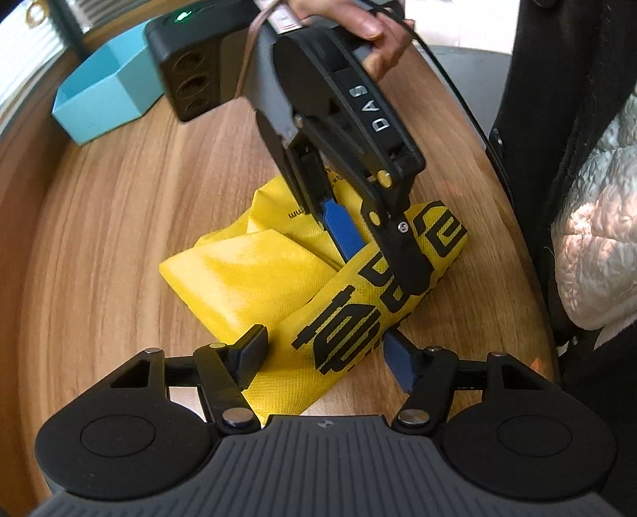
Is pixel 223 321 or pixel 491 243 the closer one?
pixel 223 321

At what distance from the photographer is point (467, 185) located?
233 millimetres

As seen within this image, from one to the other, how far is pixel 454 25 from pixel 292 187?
2.465 ft

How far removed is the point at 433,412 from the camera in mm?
61

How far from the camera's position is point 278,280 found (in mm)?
172

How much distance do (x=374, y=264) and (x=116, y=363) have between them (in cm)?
23.5

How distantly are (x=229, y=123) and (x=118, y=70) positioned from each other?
0.188m

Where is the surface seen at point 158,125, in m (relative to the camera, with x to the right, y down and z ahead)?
(-0.225, -0.178, 0.317)

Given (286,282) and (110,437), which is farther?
(286,282)

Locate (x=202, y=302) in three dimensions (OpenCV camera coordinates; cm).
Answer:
(-7.6, 2.6, 16.8)

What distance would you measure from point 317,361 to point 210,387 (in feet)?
0.246

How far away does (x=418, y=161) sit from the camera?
105 millimetres

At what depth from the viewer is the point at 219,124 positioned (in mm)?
300

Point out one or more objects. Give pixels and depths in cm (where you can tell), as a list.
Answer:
- wooden counter [120,223]: 26.0 cm
- yellow shopping bag [255,278]

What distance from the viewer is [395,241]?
0.130 m

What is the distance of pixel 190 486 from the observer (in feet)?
0.112

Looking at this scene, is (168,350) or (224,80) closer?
(224,80)

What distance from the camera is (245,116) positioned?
0.300 meters
